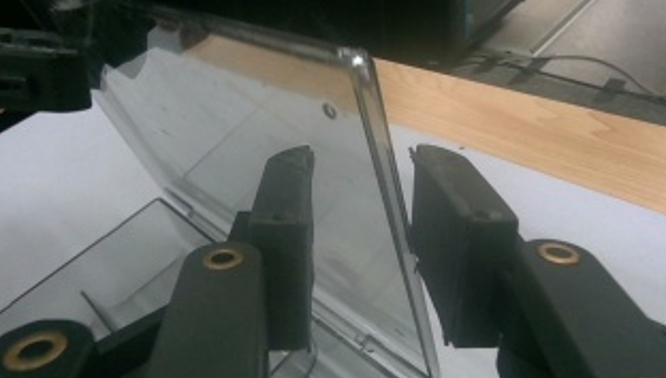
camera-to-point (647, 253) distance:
22.3 cm
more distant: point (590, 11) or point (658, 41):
Point (590, 11)
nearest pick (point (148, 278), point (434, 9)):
Point (148, 278)
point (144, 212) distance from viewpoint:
25.2 cm
